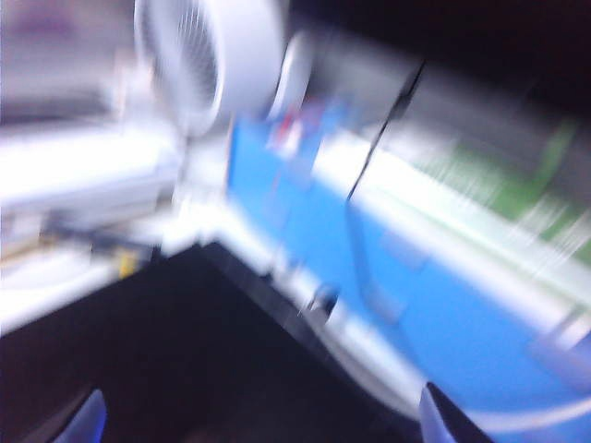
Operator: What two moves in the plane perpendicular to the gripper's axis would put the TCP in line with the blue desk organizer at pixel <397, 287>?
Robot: You'd move 8.7cm to the right and 15.4cm down.
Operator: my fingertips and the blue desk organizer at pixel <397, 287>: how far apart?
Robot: 27.8cm away.
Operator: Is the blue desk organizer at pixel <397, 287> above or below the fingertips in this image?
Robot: In the image, the blue desk organizer at pixel <397, 287> is above the fingertips.
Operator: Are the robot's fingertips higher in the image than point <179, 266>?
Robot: No.
